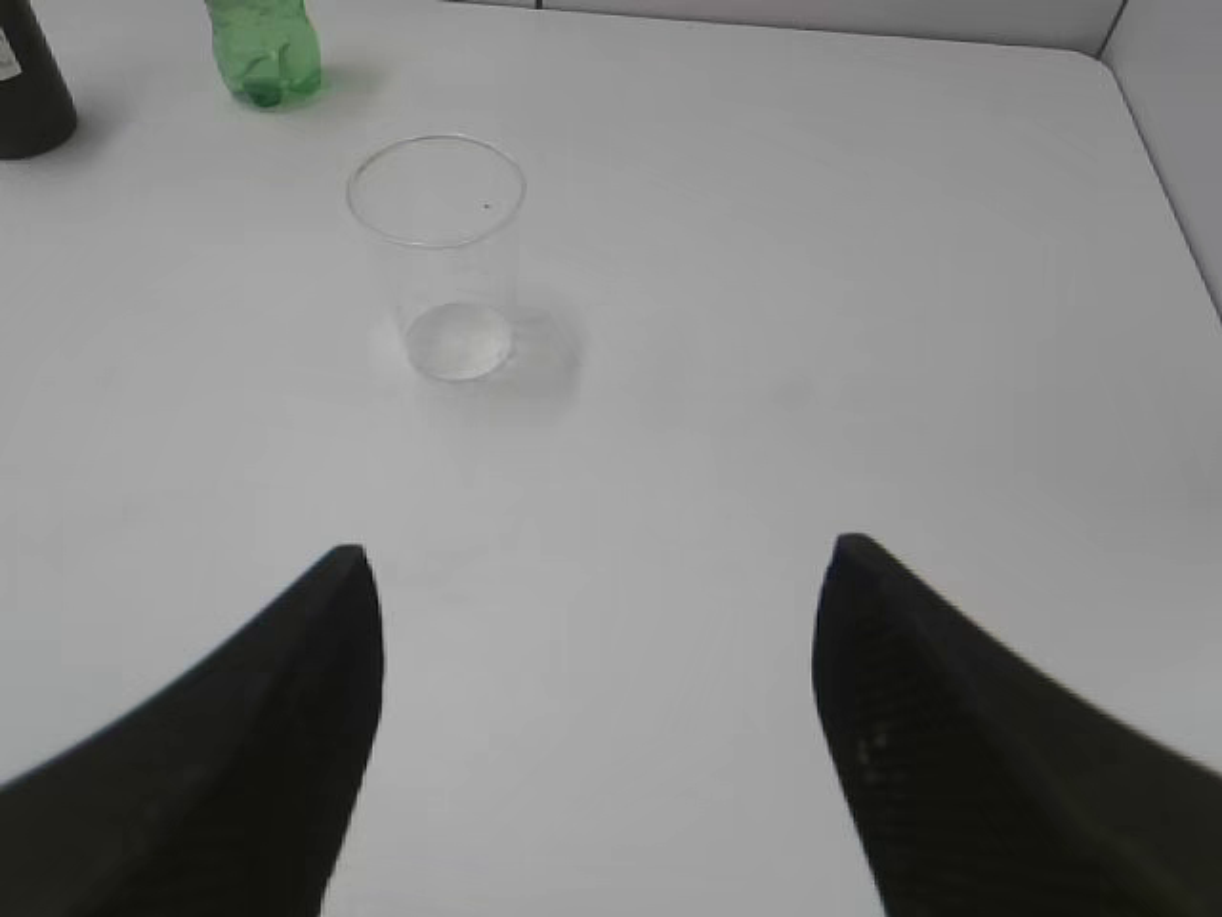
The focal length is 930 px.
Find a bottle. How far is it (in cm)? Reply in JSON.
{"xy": [264, 39], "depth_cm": 54.3}
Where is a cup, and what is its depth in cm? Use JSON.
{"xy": [434, 201], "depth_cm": 43.6}
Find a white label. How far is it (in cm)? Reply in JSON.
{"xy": [10, 67], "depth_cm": 49.8}
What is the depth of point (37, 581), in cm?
37.2
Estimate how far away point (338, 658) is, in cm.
10.1
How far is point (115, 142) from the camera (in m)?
0.549
